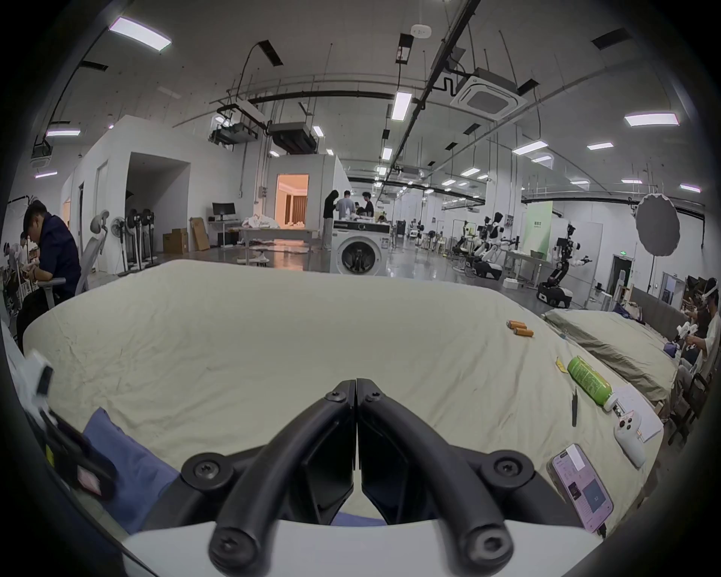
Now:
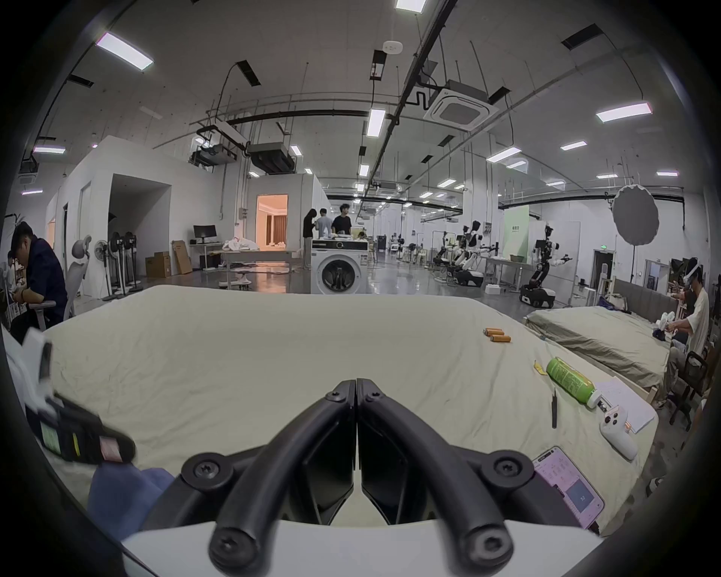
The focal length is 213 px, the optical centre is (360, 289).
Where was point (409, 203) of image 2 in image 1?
[431, 190]
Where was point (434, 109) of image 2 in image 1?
[462, 96]
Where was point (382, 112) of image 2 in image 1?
[408, 95]
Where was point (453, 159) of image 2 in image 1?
[477, 148]
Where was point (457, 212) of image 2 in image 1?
[479, 202]
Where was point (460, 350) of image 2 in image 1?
[485, 340]
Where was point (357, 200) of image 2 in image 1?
[378, 183]
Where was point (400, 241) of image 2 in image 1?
[419, 228]
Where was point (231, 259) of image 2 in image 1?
[250, 236]
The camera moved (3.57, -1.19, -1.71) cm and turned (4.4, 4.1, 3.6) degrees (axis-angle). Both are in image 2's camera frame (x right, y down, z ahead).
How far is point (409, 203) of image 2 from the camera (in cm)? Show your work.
Same point in image 1: (431, 190)
Lens distortion: too large to triangulate
Estimated depth ≈ 757.6 cm
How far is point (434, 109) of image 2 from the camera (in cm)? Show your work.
Same point in image 1: (462, 96)
Lens distortion: too large to triangulate
Estimated depth ≈ 263.7 cm
